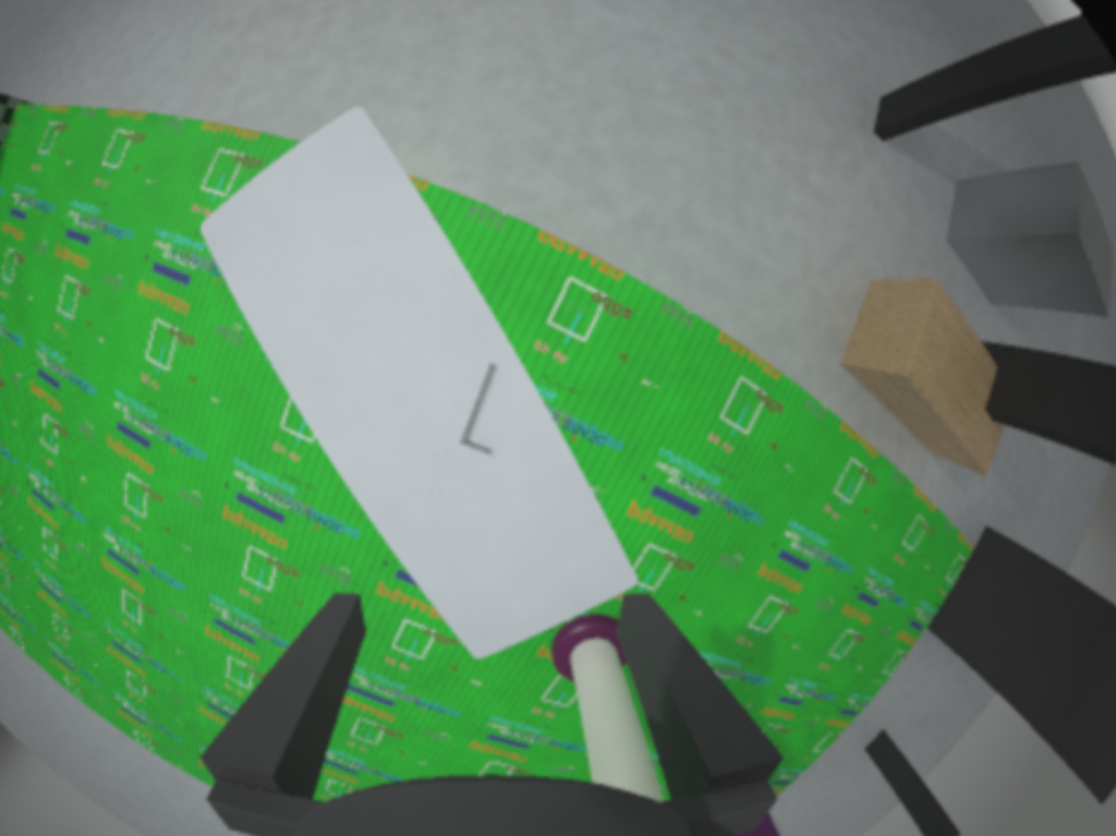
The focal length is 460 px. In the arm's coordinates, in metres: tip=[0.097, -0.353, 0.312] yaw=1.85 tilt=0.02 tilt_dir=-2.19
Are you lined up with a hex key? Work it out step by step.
Hex key: pixel (475, 413)
Going straight down, the gripper lands at: (496, 411)
Gap right in the picture ≈ -0.019 m
Gap up in the picture ≈ -0.001 m
Picture right, in the arm's axes = (cos(yaw), sin(yaw)) = (cos(1.85), sin(1.85)) = (-0.276, 0.961)
Picture up, in the arm's axes = (-sin(yaw), cos(yaw)) = (-0.961, -0.276)
Move = gap right * picture right + gap up * picture up = -0.019 * (-0.276, 0.961) + (-0.001) * (-0.961, -0.276) = (0.006, -0.018) m
Goal = tip + move = (0.097, -0.353) + (0.006, -0.018) = (0.103, -0.371) m
Distance to move = sqrt(0.006^2 + (-0.018)^2) = 0.019 m
Lined up (within 0.02 m)? 0.019 < 0.02, so yes
